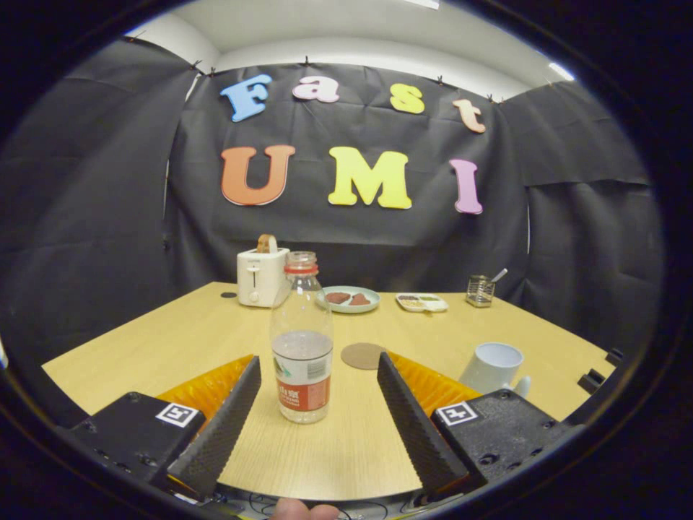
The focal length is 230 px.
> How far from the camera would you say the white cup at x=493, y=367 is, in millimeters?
179 mm.
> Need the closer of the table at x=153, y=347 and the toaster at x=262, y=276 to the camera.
The table.
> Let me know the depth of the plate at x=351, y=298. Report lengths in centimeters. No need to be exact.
73 cm.
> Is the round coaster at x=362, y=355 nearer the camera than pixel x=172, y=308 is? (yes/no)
Yes.
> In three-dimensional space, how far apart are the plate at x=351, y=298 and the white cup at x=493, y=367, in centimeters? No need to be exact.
57 cm.
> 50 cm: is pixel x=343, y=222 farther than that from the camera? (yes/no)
Yes.
